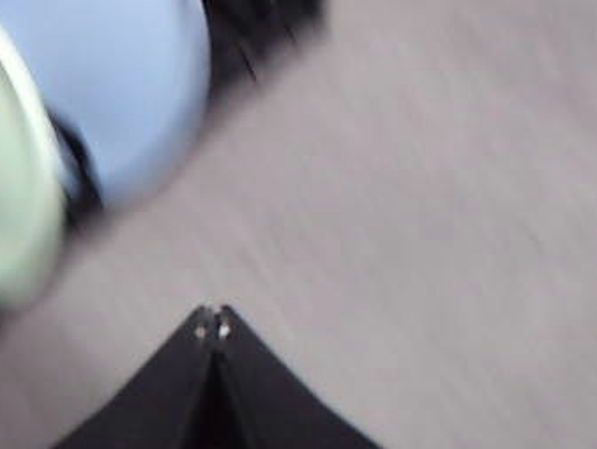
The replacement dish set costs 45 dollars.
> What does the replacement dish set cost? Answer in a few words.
45 dollars
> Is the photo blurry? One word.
Yes
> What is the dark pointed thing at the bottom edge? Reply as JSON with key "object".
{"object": "gripper"}
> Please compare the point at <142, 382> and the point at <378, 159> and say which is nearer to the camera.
point at <142, 382>
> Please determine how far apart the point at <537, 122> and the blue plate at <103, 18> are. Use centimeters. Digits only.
32.2
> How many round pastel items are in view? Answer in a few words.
Two items
